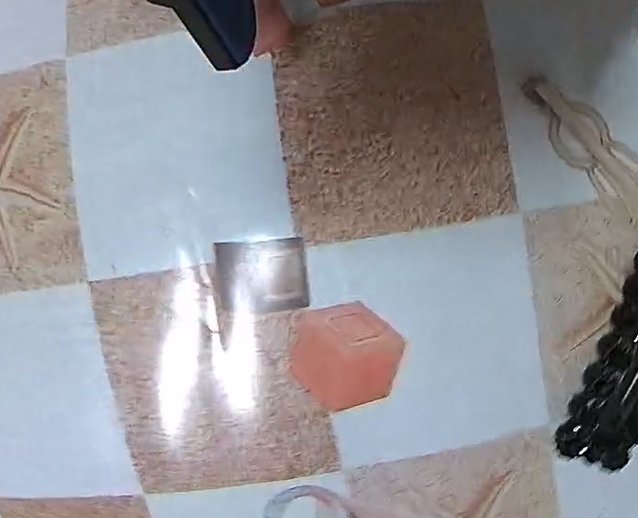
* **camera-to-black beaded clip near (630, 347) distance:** 15.2 centimetres
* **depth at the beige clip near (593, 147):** 15.5 centimetres
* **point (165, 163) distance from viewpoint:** 15.7 centimetres
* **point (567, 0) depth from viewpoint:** 15.1 centimetres
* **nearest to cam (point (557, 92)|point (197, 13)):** Point (197, 13)
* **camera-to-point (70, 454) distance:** 16.4 centimetres
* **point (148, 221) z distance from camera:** 15.9 centimetres
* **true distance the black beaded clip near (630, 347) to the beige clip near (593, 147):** 6.3 centimetres
